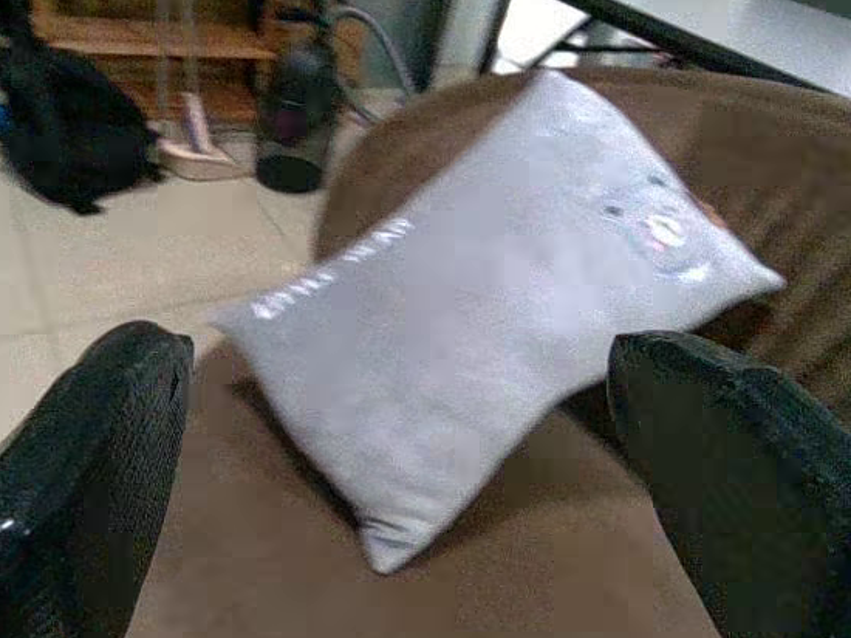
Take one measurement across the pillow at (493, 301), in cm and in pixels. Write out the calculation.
Real size ≈ 37.9 cm
Opposite edges: (299, 445), (672, 171)
Apparent size = √((672 - 299)² + (445 - 171)²) = 463 px
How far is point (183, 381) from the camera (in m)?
0.099
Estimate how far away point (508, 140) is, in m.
0.550
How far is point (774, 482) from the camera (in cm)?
6.6
